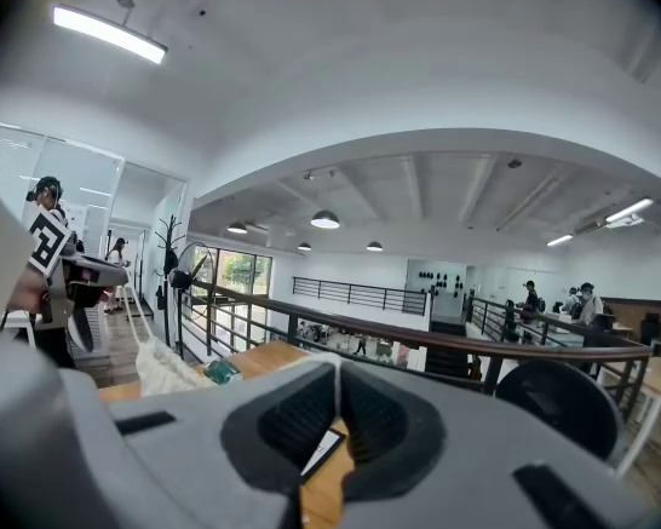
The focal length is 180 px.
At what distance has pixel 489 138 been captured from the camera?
0.732 m

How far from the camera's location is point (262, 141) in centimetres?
162.5

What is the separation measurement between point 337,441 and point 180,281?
1.776m

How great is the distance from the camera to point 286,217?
6646 millimetres

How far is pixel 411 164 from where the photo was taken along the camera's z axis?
3304mm

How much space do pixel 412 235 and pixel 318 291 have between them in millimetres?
4394

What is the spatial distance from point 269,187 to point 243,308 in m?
4.872

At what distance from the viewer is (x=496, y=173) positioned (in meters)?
2.691

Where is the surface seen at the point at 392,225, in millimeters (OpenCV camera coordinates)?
(2312, -1470, 6542)

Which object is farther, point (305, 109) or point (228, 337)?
point (228, 337)

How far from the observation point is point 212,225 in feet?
16.232

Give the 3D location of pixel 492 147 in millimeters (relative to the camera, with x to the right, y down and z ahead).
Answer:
(974, -742, 782)

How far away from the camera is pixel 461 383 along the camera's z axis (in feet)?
2.305

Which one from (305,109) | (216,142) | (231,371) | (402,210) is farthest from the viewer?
(402,210)

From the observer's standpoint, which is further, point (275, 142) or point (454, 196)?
point (454, 196)

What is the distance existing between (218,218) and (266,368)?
18.379 feet

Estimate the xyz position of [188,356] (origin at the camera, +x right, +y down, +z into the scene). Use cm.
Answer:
(-190.4, 118.6, 192.2)

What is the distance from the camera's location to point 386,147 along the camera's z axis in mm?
1075

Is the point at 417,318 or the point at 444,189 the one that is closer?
the point at 444,189

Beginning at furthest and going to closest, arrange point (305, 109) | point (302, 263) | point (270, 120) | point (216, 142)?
point (302, 263), point (216, 142), point (270, 120), point (305, 109)

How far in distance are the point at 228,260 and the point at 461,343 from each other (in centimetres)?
748.2

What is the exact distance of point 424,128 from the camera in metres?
0.852

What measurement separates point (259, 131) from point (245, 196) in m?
4.162
